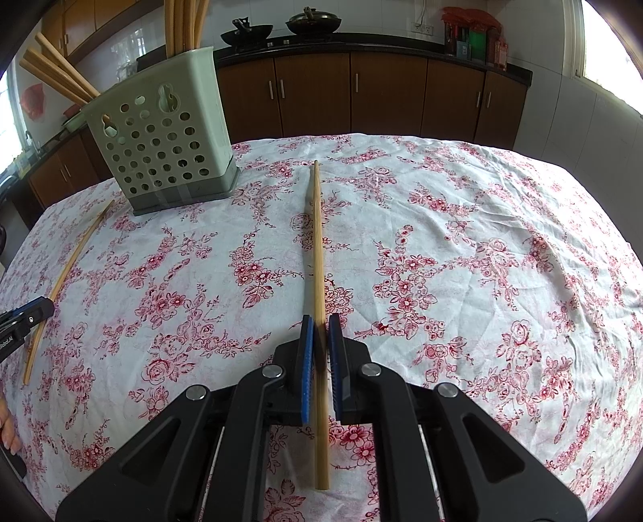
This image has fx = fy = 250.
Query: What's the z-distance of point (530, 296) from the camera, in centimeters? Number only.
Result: 13.0
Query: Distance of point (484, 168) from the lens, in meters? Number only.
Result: 0.254
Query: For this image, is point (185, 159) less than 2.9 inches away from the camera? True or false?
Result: False.
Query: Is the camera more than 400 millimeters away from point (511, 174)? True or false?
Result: False.
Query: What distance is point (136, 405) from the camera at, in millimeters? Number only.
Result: 96
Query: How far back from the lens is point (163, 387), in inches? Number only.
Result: 4.2
